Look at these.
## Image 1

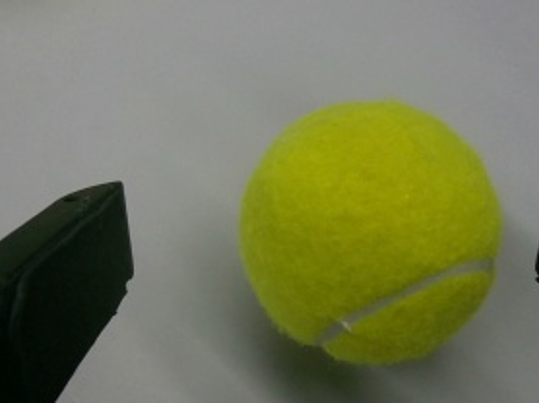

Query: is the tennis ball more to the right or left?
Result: right
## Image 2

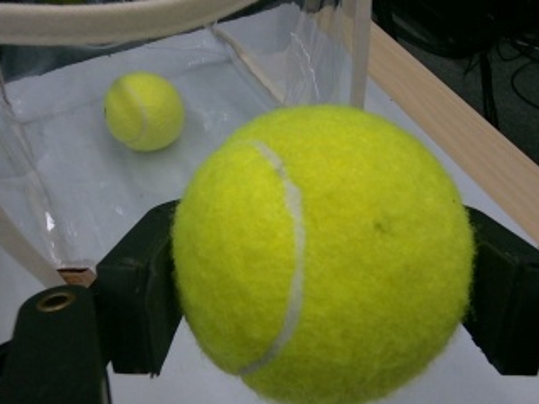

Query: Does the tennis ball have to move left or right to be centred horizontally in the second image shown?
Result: right
